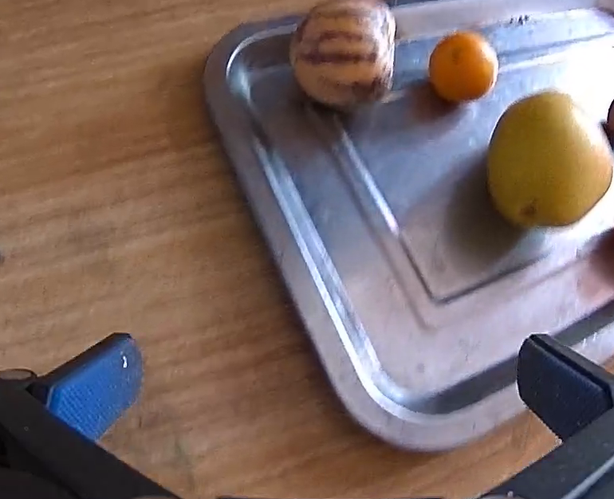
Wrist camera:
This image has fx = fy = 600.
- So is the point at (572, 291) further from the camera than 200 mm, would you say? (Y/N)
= Y
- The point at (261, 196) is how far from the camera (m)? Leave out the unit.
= 0.226
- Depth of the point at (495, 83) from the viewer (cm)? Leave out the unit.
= 29.0
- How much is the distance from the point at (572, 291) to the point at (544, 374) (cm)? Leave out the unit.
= 14.2
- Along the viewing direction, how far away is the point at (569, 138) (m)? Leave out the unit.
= 0.217
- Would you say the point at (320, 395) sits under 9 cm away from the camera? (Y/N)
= N
